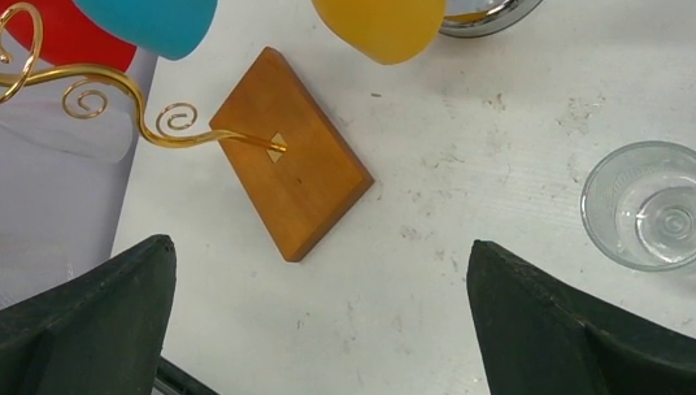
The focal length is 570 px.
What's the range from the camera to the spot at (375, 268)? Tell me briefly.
I'd say 52.2 cm.

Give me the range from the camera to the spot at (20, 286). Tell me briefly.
Estimated at 35.6 cm.

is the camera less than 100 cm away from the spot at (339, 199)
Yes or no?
Yes.

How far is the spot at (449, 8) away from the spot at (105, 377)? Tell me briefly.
About 45.9 cm apart.

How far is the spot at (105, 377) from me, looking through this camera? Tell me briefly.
Approximately 10.3 cm.

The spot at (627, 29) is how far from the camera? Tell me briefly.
Roughly 41.8 cm from the viewpoint.

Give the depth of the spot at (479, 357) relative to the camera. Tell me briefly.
It's 45.2 cm away.

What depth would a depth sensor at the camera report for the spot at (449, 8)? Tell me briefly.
Depth: 49.4 cm.

